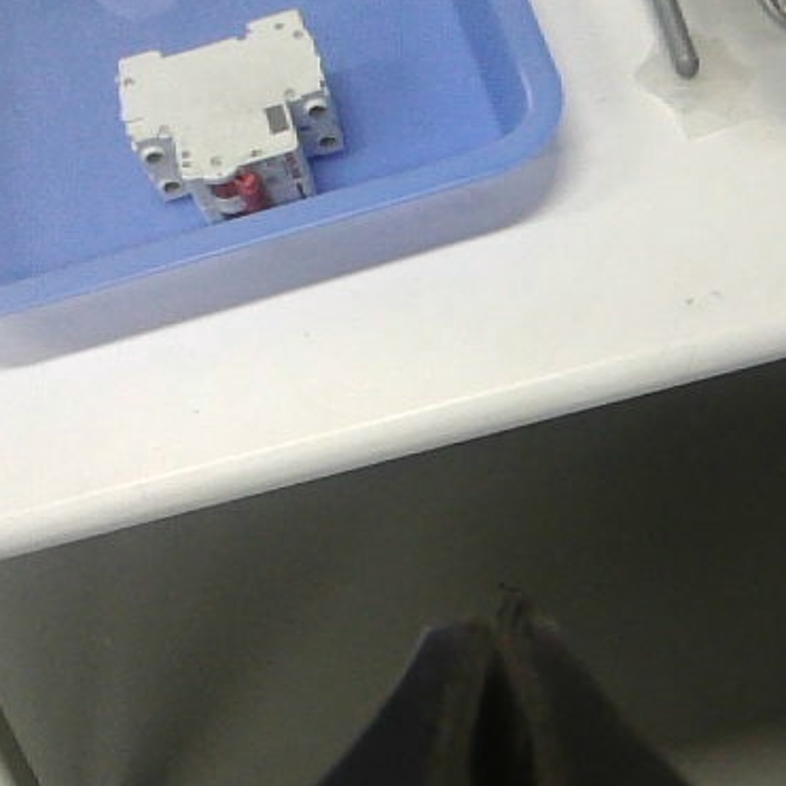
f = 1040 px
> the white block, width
7.4 cm
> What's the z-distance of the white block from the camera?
Around 38.1 cm.
